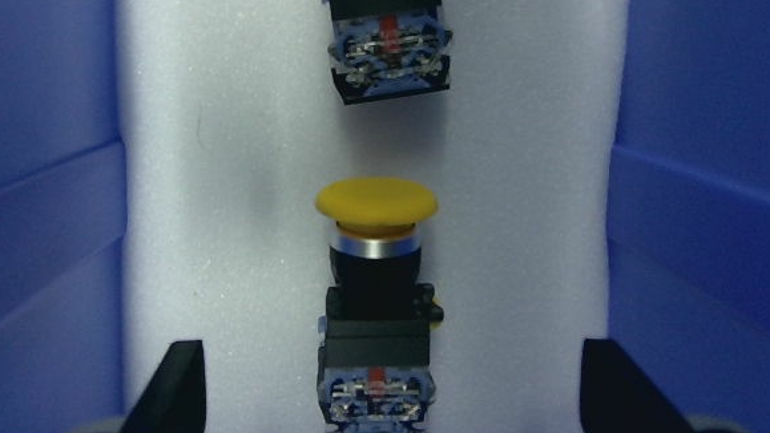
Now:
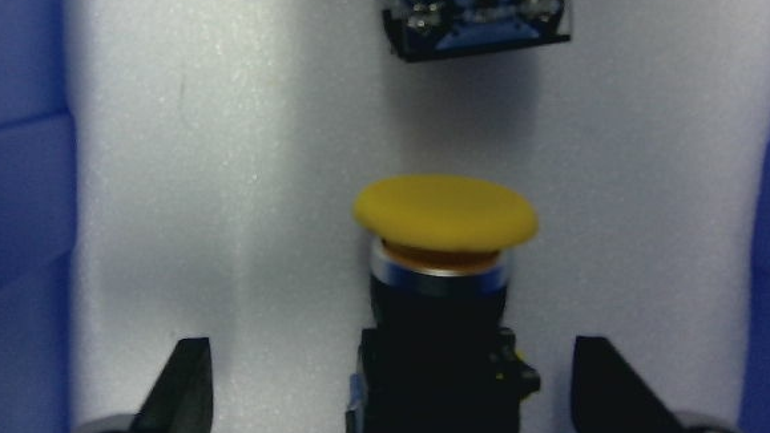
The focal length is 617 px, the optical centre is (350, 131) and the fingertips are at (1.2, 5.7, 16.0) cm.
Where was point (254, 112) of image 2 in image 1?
[249, 136]
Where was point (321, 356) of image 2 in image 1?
[300, 308]
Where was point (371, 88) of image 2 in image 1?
[330, 118]
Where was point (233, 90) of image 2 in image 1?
[234, 122]
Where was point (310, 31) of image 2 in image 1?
[286, 80]
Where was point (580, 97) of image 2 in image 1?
[476, 121]
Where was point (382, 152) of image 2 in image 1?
[338, 162]
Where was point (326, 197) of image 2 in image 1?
[301, 194]
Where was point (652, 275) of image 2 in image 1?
[535, 244]
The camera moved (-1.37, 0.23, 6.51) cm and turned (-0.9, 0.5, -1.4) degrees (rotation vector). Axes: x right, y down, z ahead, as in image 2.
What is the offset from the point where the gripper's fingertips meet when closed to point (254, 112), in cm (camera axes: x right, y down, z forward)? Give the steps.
Same point in image 1: (249, 136)
Lens distortion: small
Without the rotation = (249, 136) rotated by (0.9, -0.5, 1.4) degrees = (243, 124)
Shift in y = 124 - 112 = 12 px
Pixels from centre = 124 - 131 = -7 px
Depth = (focal length * move down - pixels from centre * move ahead) / shift = (617 * 0.23 - (-7) * 6.51) / 12 = (141.91 - (-45.57)) / 12 = 187.48 / 12 = 15.6 cm
Right of the camera = (x - centre x) * depth / focal length = (254 - 350) * 15.6 / 617 = -2.4 cm
Down from the camera = (y - centre y) * depth / focal length = (112 - 131) * 15.6 / 617 = -0.5 cm
From the fingertips = (right, down, depth) - fingertips = (-2.4, -0.5, 15.6) - (1.2, 5.7, 16.0) = (-3.6, -6.2, -0.4) cm
Would the fingertips close on that exact spot? no
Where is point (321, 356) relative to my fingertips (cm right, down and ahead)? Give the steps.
Same point in image 1: (300, 308)
Lens distortion: small
Without the rotation = (300, 308) rotated by (0.9, -0.5, 1.4) degrees = (291, 296)
Shift in y = 296 - 356 = -60 px
Pixels from centre = 296 - 131 = 165 px
Depth = (focal length * move down - pixels from centre * move ahead) / shift = (617 * 0.23 - 165 * 6.51) / (-60) = (141.91 - 1074.15) / (-60) = -932.24 / (-60) = 15.5 cm
Right of the camera = (x - centre x) * depth / focal length = (321 - 350) * 15.5 / 617 = -0.7 cm
Down from the camera = (y - centre y) * depth / focal length = (356 - 131) * 15.5 / 617 = 5.7 cm
From the fingertips = (right, down, depth) - fingertips = (-0.7, 5.7, 15.5) - (1.2, 5.7, 16.0) = (-1.9, 0.0, -0.5) cm
Would the fingertips close on that exact spot? yes
